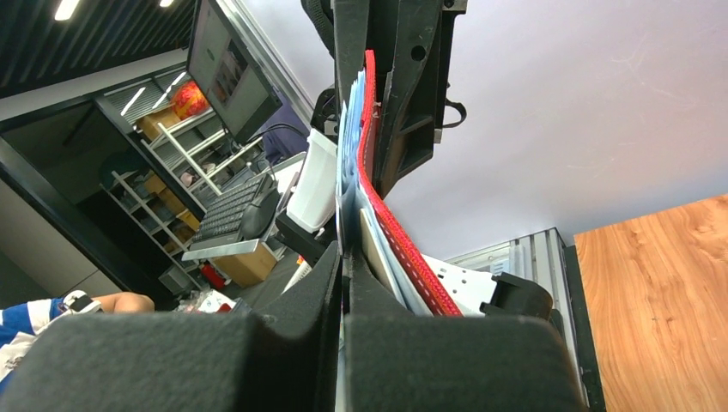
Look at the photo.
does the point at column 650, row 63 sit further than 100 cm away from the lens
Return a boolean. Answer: False
